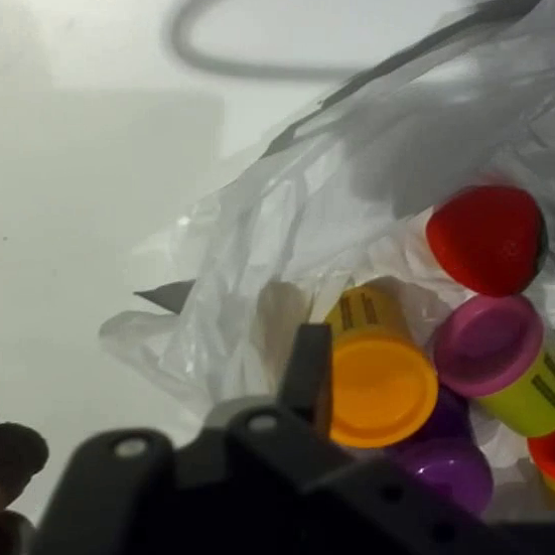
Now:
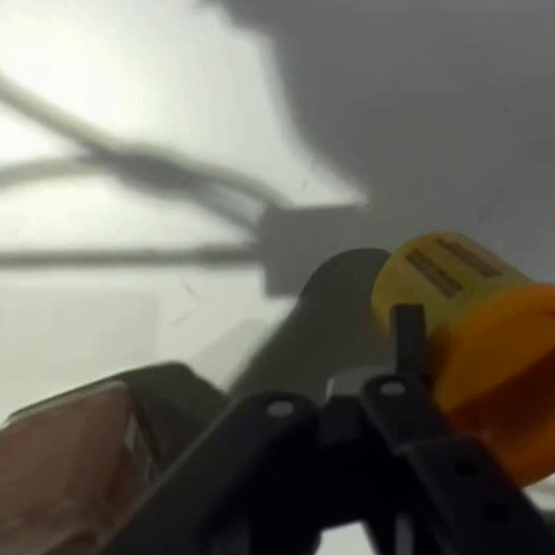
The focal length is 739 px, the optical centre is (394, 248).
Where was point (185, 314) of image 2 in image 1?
out of view
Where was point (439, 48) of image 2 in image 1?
out of view
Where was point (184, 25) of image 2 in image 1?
out of view
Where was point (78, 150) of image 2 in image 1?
out of view
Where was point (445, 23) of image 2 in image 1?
out of view
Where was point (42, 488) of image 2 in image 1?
out of view
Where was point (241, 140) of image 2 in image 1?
out of view
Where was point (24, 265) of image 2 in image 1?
out of view
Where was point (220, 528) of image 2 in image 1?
on the gripper
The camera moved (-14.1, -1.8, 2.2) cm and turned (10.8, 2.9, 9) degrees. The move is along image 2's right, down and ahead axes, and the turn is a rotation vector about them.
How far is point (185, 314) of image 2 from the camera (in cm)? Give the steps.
Same point in image 1: out of view, so can't triangulate
Depth by eye ~ 23.1 cm
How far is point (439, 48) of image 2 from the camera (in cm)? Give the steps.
Same point in image 1: out of view, so can't triangulate
Depth by eye ~ 23.0 cm
